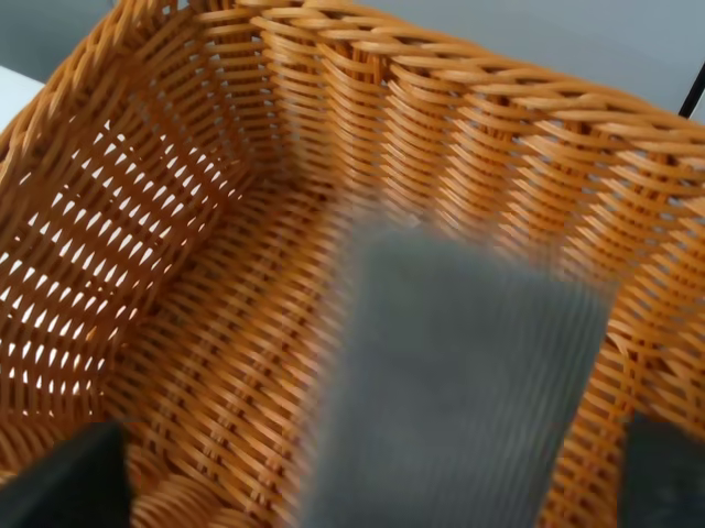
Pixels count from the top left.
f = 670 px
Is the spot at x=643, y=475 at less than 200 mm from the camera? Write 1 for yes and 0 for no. 1
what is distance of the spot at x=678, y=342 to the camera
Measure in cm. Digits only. 25.4
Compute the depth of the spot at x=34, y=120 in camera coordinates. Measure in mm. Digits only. 256
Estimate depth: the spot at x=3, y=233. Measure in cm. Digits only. 25.8
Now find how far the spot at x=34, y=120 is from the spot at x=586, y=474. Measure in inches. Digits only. 9.8
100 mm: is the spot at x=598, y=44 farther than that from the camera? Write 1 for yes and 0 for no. 1
